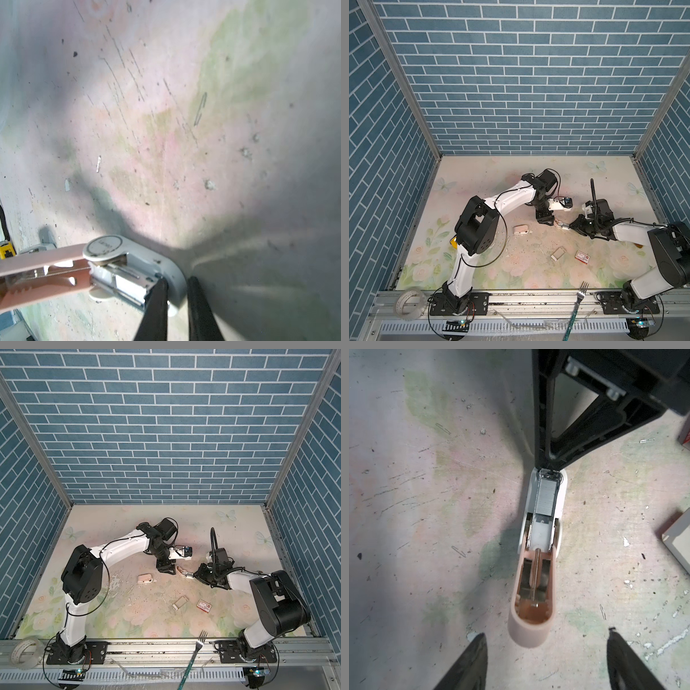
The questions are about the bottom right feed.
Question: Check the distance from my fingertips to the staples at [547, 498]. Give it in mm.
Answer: Distance from the claw tips to the staples at [547, 498] is estimated at 83 millimetres.

